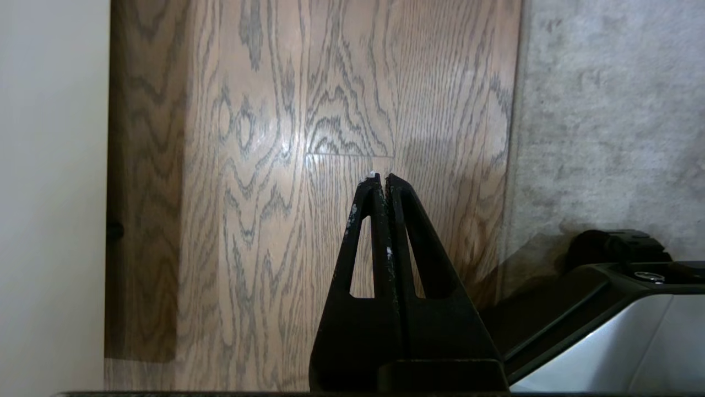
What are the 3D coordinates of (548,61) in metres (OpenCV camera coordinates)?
(0.276, -0.198, 0.501)

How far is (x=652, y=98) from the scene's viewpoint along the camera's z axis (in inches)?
19.99

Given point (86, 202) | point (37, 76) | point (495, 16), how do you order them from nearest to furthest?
point (37, 76), point (86, 202), point (495, 16)

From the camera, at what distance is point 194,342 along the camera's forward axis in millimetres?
576

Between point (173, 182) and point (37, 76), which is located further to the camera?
point (173, 182)

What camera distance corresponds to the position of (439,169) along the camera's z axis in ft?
1.746

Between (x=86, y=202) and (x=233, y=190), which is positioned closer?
(x=86, y=202)

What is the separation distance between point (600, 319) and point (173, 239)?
0.547 m

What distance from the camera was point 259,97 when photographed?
0.517 m

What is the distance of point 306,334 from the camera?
1.872ft

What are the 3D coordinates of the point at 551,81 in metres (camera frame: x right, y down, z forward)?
(0.282, -0.172, 0.505)

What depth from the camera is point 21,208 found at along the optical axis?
30.5cm

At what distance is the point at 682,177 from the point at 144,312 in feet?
2.770

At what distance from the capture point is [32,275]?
0.322 meters

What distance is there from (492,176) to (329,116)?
25.6 cm

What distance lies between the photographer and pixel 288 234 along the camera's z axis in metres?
0.548

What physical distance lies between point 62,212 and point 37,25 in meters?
0.166

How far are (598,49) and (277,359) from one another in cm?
66.3

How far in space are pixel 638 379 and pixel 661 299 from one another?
0.071 m

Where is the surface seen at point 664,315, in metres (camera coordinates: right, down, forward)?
(0.260, 0.093, 0.295)

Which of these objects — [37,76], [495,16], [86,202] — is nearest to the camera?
[37,76]

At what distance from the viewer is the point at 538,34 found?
49.6 cm
